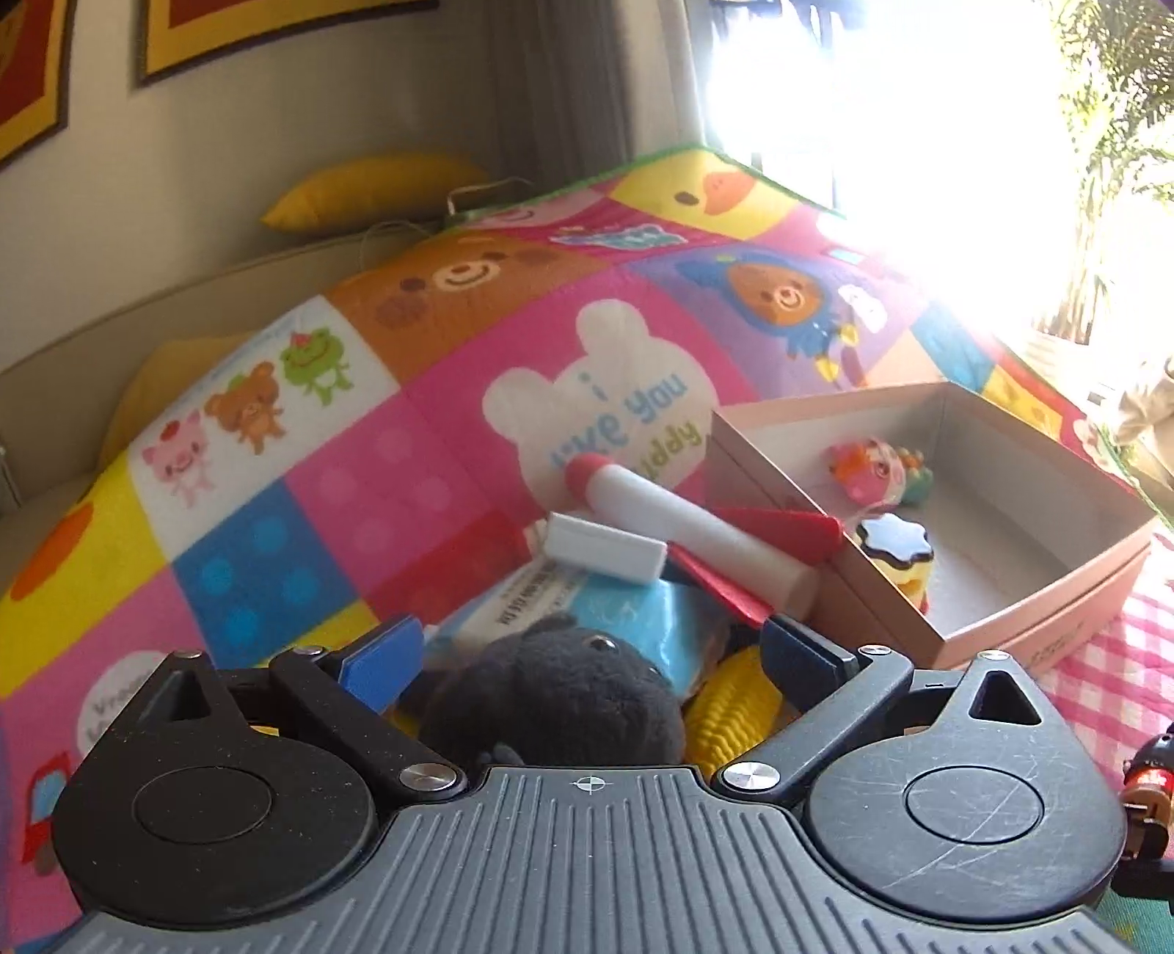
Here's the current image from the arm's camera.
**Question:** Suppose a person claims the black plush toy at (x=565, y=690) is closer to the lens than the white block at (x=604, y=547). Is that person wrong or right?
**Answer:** right

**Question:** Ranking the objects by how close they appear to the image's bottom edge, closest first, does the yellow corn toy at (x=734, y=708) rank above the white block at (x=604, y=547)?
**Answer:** yes

